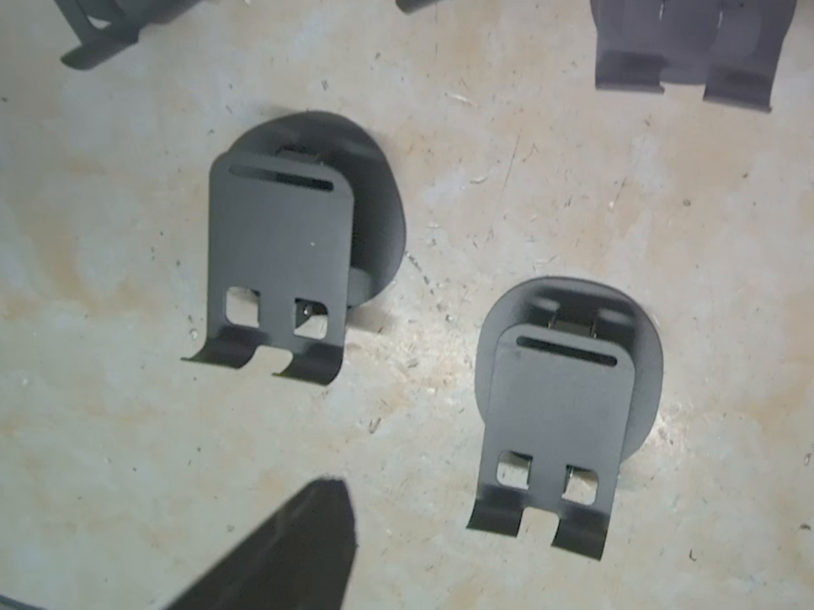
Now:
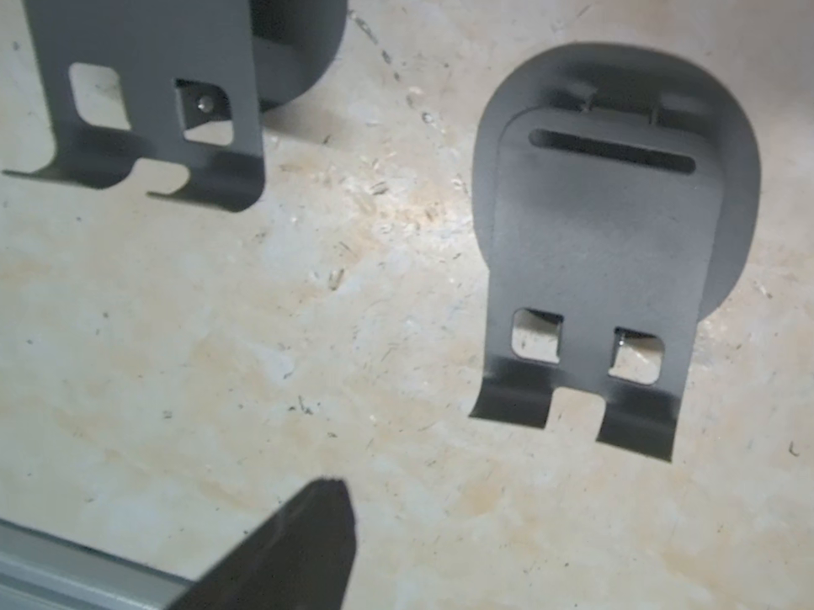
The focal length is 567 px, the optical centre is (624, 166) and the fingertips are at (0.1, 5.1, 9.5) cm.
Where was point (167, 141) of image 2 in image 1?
[281, 335]
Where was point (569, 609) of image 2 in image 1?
out of view
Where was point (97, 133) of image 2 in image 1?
[235, 329]
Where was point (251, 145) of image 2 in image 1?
[337, 339]
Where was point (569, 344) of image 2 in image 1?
[535, 476]
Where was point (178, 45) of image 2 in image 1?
[301, 277]
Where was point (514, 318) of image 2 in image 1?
[499, 456]
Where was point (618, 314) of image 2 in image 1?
[569, 455]
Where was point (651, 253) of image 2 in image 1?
[590, 414]
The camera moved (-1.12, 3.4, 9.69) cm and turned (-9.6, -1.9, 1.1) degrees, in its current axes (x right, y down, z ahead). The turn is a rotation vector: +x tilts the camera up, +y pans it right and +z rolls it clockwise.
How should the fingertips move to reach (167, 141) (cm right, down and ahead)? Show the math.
Match in image 1: (281, 335)
Lens distortion: small
With the camera's turn undone = (281, 335) rotated by (9.6, 1.9, -1.1) degrees = (320, 239)
Shift in x = 320 − 167 = 153 px
Pixels from centre = 320 − 624 = -304 px
Depth = (focal length × move right − pixels from centre × move ahead) / shift = (567 × (-1.12) − (-304) × 9.69) / 153 = (-635.04 − (-2945.76)) / 153 = 2310.72 / 153 = 15.1 cm
Right of the camera = (x − centre x) × depth / focal length = (167 − 624) × 15.1 / 567 = -12.2 cm
Down from the camera = (y − centre y) × depth / focal length = (141 − 166) × 15.1 / 567 = -0.7 cm
Offset = (right, down, depth) − fingertips = (-12.2, -0.7, 15.1) − (0.1, 5.1, 9.5) = (-12.3, -5.8, 5.6) cm
Between the fingers? no
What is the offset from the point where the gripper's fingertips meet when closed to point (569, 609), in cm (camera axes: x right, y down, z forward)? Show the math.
Match in image 1: out of view, so can't triangulate
Estimated depth ≈ 21.2 cm
Right of the camera ≈ -2.1 cm
Down from the camera ≈ 15.4 cm
Offset = (right, down, depth) − fingertips = (-2.1, 15.4, 21.2) − (0.1, 5.1, 9.5) = (-2.2, 10.3, 11.7) cm
Between the fingers? no
